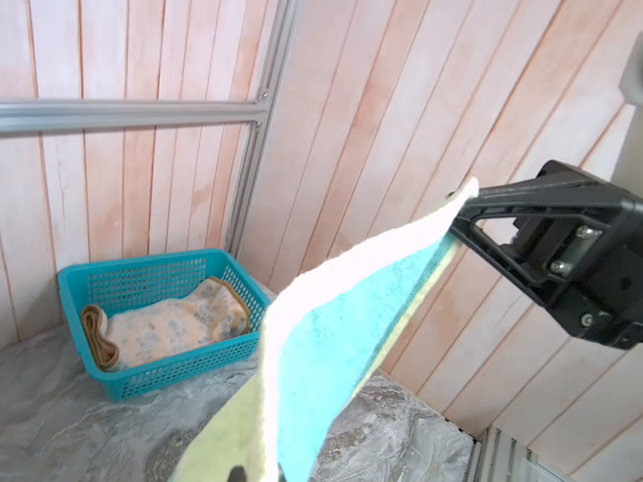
the point at (57, 83) to the point at (197, 363) dist (cm) = 45
deeper of the point at (173, 360) and the point at (197, 363) = point at (197, 363)
farther from viewpoint the point at (176, 246) vs the point at (609, 237) = point at (176, 246)
distance from the point at (609, 237) to the point at (173, 360) (cm) = 50
the point at (244, 21) distance from the point at (416, 24) (cm) = 32
the point at (244, 21) camera distance (cm) = 73
the point at (416, 24) camera range (cm) = 73
